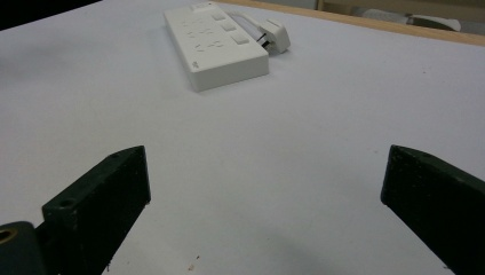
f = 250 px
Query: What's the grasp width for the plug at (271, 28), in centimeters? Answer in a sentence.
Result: Measured across, the plug at (271, 28) comes to 2.5 cm.
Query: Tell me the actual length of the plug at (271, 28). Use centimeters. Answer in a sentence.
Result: The maximum extent of the plug at (271, 28) is roughly 4.0 cm.
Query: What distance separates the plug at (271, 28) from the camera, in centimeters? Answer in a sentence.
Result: Seen from the camera, the plug at (271, 28) lies at a depth of 29.3 cm.
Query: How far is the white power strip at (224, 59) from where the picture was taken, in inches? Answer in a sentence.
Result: Seen from the camera, the white power strip at (224, 59) lies at a depth of 10.2 in.
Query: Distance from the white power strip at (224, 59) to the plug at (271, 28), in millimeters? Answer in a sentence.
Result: The 3D distance between the plug at (271, 28) and the white power strip at (224, 59) comes to 78 mm.
